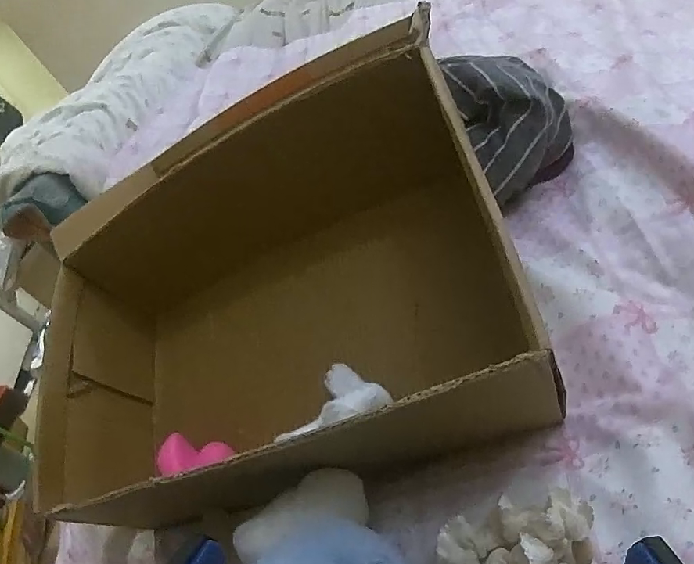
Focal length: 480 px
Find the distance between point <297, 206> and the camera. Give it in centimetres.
Approximately 31.8 centimetres.

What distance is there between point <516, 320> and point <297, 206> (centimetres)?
Somewhere around 16.0 centimetres.

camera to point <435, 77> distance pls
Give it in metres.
It's about 0.213 metres away.

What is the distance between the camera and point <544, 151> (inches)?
That's 11.7 inches.

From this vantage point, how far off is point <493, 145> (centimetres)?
That's 29.4 centimetres.

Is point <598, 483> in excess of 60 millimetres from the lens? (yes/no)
yes

